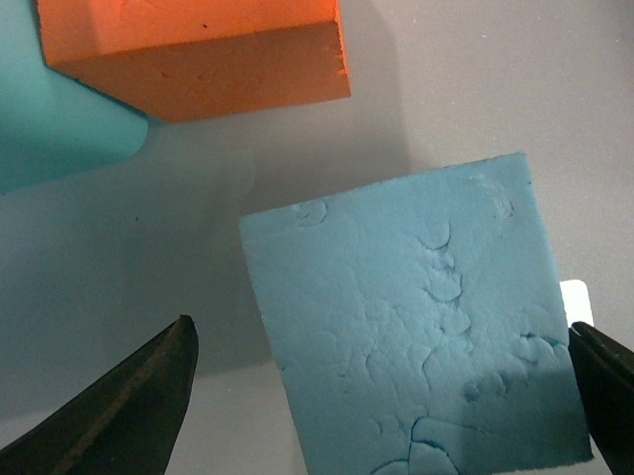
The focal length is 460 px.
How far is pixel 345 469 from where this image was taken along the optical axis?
8.9cm

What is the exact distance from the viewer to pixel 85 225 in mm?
160

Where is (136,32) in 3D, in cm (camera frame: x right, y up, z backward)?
(-3.7, 4.2, -9.4)

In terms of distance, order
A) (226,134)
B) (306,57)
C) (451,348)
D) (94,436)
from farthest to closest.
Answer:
(226,134)
(306,57)
(451,348)
(94,436)

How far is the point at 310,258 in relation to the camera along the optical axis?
0.294ft

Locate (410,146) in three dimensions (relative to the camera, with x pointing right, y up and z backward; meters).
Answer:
(0.031, 0.030, -0.148)

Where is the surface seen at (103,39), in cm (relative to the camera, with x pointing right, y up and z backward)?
(-4.4, 4.0, -9.4)

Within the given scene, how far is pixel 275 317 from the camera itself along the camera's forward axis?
0.296 ft

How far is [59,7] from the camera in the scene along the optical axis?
0.308 feet

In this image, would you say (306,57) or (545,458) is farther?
(306,57)

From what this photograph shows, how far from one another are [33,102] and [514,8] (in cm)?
14.0

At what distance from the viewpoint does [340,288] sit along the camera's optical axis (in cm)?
8.9

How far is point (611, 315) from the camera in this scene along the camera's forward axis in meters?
0.142

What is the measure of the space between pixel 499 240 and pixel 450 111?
0.074 metres

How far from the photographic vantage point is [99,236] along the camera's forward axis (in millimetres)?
160

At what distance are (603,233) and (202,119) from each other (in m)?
0.135

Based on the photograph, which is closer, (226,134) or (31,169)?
(31,169)

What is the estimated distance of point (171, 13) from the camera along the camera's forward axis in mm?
93

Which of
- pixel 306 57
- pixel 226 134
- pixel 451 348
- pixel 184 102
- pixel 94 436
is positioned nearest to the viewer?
pixel 94 436

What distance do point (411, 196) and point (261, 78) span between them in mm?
56

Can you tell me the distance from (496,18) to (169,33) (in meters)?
0.107

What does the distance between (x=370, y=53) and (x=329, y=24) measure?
60 millimetres
